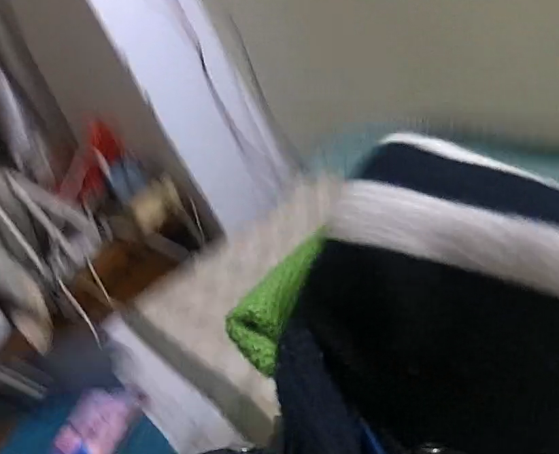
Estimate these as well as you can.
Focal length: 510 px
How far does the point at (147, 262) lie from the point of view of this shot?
689 millimetres
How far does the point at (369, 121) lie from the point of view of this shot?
572 millimetres
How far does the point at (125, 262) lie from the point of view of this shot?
680 millimetres
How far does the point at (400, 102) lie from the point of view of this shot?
521 millimetres
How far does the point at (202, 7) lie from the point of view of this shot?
656 millimetres
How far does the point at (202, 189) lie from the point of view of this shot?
704 millimetres
